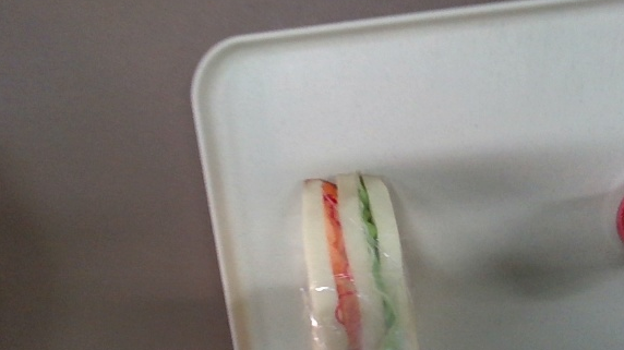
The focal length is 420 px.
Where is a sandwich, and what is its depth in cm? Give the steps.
Position in the image: (362, 320)
Edges: (310, 323), (413, 314)
Size in pixels = sqrt((413 - 310)**2 + (323 - 314)**2) = 103 px
Actual size ~ 4.6 cm
Distance from the camera = focal length * actual size / size in pixels = 420 * 4.6 / 103 = 18.8 cm
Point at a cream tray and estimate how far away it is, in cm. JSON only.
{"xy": [504, 101], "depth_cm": 22.4}
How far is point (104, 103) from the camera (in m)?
0.258
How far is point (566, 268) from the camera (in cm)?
24.0
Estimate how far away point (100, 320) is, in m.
0.296
